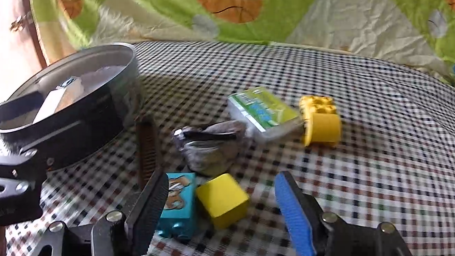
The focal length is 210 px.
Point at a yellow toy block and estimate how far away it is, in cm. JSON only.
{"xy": [225, 200], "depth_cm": 14.0}
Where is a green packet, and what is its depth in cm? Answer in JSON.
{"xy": [263, 108], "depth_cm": 22.1}
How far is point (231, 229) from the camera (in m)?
0.143
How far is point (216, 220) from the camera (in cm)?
13.3
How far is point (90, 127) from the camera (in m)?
0.201
